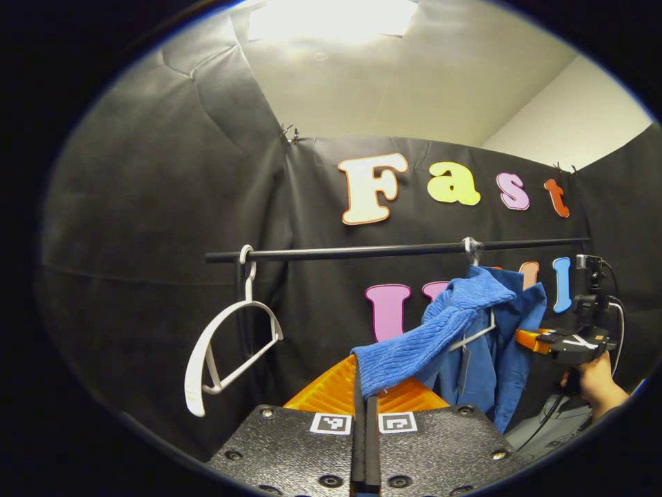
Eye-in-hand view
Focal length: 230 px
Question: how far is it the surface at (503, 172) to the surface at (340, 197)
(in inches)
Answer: 31.5 inches or so.

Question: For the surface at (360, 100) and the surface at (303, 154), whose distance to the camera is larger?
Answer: The surface at (360, 100).

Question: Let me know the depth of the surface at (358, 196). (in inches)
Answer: That's 30.9 inches.

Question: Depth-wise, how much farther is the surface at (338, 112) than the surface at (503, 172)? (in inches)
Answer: Roughly 38.0 inches farther from the camera.

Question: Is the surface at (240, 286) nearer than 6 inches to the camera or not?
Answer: no

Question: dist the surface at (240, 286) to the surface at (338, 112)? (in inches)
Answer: I'd say 81.8 inches.

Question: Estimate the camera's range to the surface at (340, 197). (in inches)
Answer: The camera is 31.8 inches from the surface at (340, 197).

